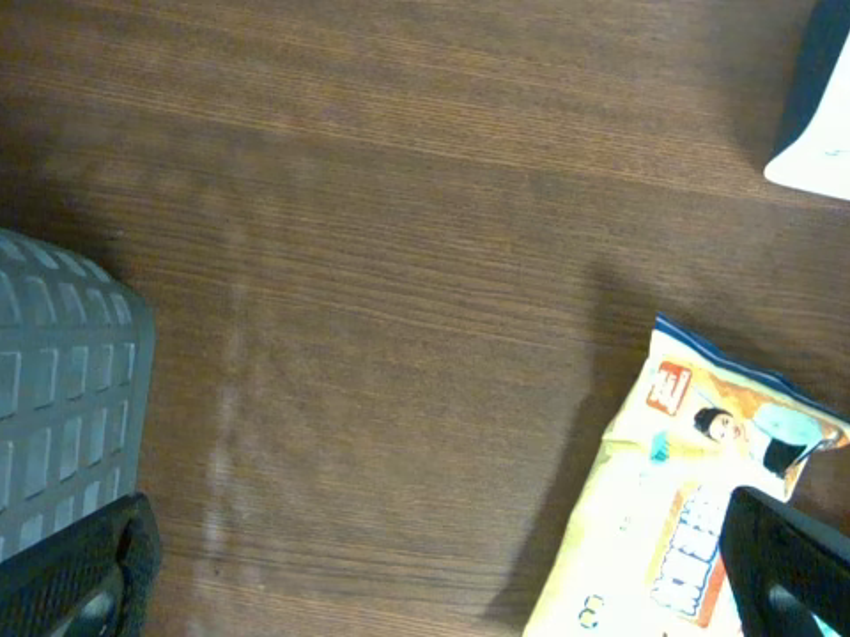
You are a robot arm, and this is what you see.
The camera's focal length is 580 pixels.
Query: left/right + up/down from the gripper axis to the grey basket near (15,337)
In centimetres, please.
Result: left by 15.7 cm; down by 2.5 cm
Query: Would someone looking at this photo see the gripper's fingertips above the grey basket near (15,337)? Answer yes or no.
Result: no
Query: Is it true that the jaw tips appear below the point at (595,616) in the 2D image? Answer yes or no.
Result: no
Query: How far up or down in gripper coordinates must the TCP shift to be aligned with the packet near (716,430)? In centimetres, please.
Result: down by 11.2 cm
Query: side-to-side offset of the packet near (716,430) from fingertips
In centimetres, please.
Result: right by 14.2 cm
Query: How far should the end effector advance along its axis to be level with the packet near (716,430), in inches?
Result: 6.8 in
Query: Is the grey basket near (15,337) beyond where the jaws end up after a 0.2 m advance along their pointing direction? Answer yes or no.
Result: no
